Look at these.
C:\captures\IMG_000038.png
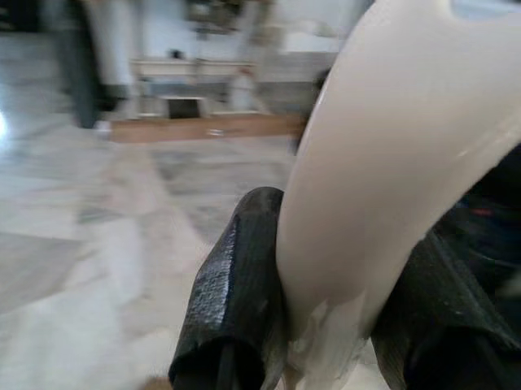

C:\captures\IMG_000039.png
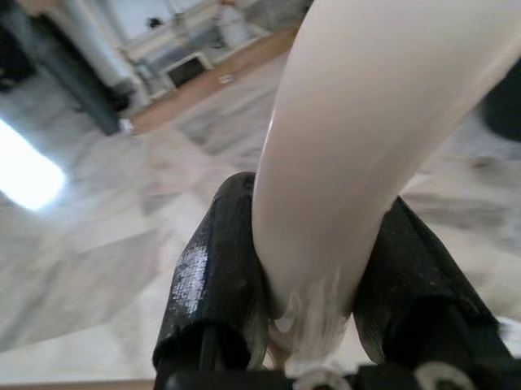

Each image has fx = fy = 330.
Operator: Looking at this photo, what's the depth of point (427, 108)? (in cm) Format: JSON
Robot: {"answer_cm": 7.0}
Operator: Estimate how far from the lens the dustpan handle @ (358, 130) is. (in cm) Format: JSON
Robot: {"answer_cm": 7.5}
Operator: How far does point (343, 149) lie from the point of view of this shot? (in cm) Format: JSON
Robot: {"answer_cm": 7.8}
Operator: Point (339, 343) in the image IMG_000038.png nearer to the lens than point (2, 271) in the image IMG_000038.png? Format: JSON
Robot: {"answer": true}
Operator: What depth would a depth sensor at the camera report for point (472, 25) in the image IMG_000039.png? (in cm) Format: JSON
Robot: {"answer_cm": 6.2}
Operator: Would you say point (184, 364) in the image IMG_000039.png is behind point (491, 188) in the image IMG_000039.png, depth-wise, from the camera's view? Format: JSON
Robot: {"answer": false}
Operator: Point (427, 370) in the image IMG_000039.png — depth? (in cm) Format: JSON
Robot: {"answer_cm": 8.2}
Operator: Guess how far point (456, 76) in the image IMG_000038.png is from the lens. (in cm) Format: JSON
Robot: {"answer_cm": 6.1}
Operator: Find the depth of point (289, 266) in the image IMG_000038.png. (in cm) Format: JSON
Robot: {"answer_cm": 6.1}
